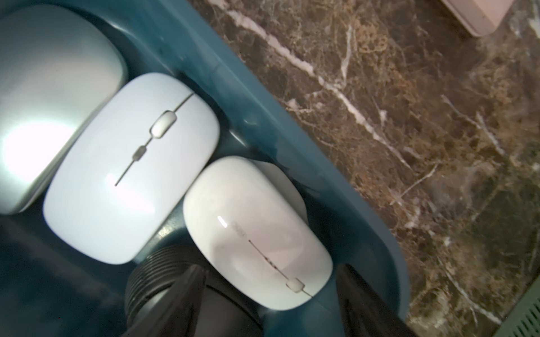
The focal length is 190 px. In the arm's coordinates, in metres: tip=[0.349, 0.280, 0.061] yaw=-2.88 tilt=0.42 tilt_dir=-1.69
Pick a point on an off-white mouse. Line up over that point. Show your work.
Off-white mouse: pixel (257, 233)
Spot straight below the gripper: (266, 264)
Offset right in the image: about -0.004 m
Offset up in the image: about 0.017 m
Image right, in the arm's axes = (cos(yaw), sin(yaw)) = (cos(-2.88), sin(-2.88)) = (-0.966, -0.259)
Image up, in the arm's axes = (-sin(yaw), cos(yaw)) = (0.259, -0.966)
Move = offset right * image right + offset up * image up = -0.004 * (-0.966, -0.259) + 0.017 * (0.259, -0.966) = (0.008, -0.015) m
Target = tip + move = (0.349, 0.280) + (0.008, -0.015) = (0.357, 0.265) m
Distance to move = sqrt(0.008^2 + (-0.015)^2) = 0.017 m
Lined up to begin with (within 0.02 m)? 0.017 < 0.02, so yes
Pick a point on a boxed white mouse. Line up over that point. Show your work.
Boxed white mouse: pixel (131, 169)
Spot straight below the gripper: (266, 264)
Offset right in the image: about -0.070 m
Offset up in the image: about 0.050 m
Image right, in the arm's axes = (cos(yaw), sin(yaw)) = (cos(-2.88), sin(-2.88)) = (-0.966, -0.259)
Image up, in the arm's axes = (-sin(yaw), cos(yaw)) = (0.259, -0.966)
Move = offset right * image right + offset up * image up = -0.070 * (-0.966, -0.259) + 0.050 * (0.259, -0.966) = (0.081, -0.030) m
Target = tip + move = (0.349, 0.280) + (0.081, -0.030) = (0.430, 0.250) m
Distance to move = sqrt(0.081^2 + (-0.030)^2) = 0.086 m
Lined up to begin with (within 0.02 m)? 0.086 >= 0.02, so no
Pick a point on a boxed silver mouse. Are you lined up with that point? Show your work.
Boxed silver mouse: pixel (53, 87)
Spot straight below the gripper: (266, 264)
Offset right in the image: about -0.106 m
Offset up in the image: about 0.088 m
Image right, in the arm's axes = (cos(yaw), sin(yaw)) = (cos(-2.88), sin(-2.88)) = (-0.966, -0.259)
Image up, in the arm's axes = (-sin(yaw), cos(yaw)) = (0.259, -0.966)
Move = offset right * image right + offset up * image up = -0.106 * (-0.966, -0.259) + 0.088 * (0.259, -0.966) = (0.125, -0.058) m
Target = tip + move = (0.349, 0.280) + (0.125, -0.058) = (0.474, 0.222) m
Distance to move = sqrt(0.125^2 + (-0.058)^2) = 0.138 m
Lined up (within 0.02 m)? 0.138 >= 0.02, so no
